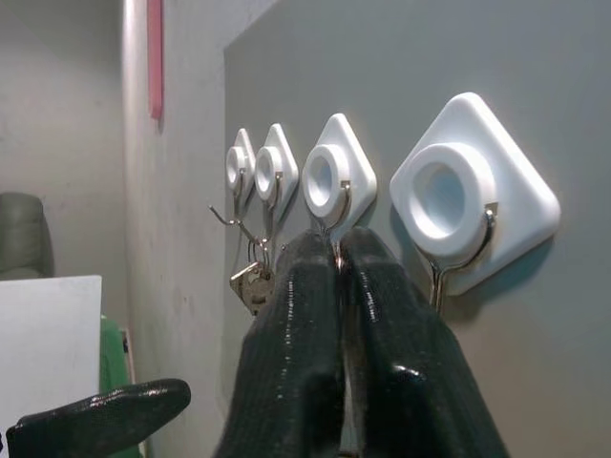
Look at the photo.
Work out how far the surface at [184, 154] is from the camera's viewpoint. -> Somewhere near 488 millimetres.
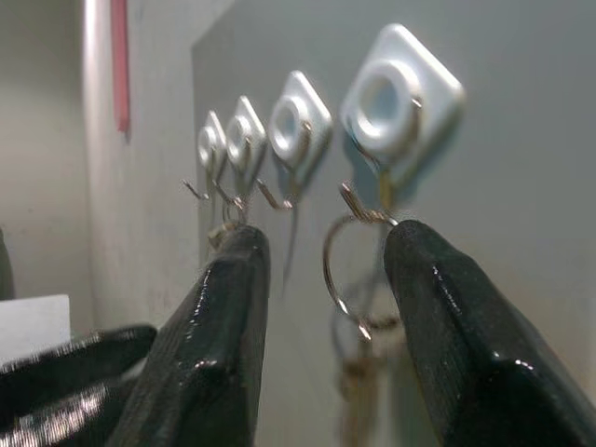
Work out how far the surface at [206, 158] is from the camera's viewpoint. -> Somewhere near 289 millimetres.
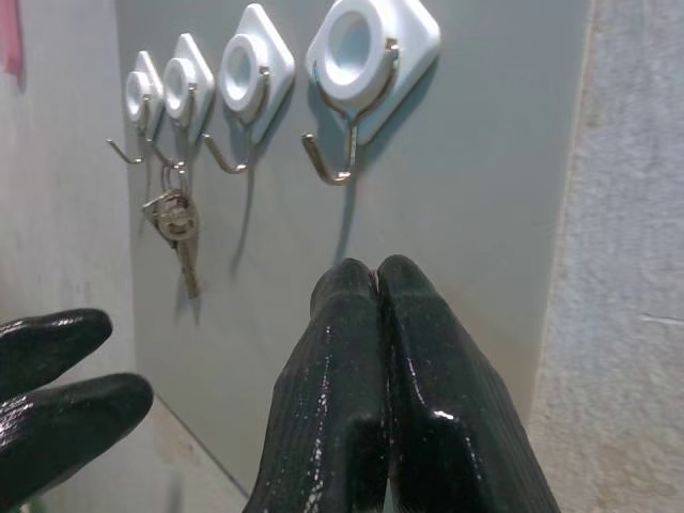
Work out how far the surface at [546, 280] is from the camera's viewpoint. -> Somewhere near 104 millimetres.
